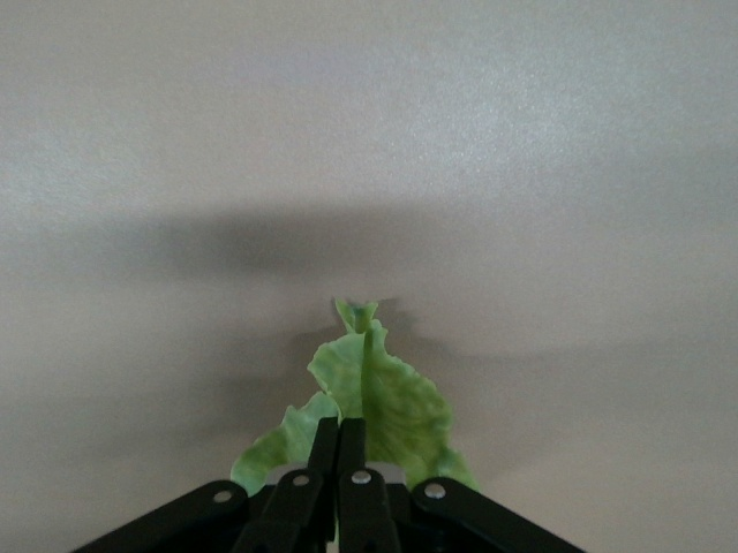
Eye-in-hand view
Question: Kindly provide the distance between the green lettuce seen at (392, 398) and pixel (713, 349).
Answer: Close to 5.6 in.

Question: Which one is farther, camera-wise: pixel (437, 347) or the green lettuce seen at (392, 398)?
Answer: Pixel (437, 347), it's more distant.

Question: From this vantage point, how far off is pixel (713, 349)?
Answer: Somewhere near 7.5 in.

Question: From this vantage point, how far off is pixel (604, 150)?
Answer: Around 6.8 in.

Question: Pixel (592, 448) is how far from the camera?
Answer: It's 8.0 in away.

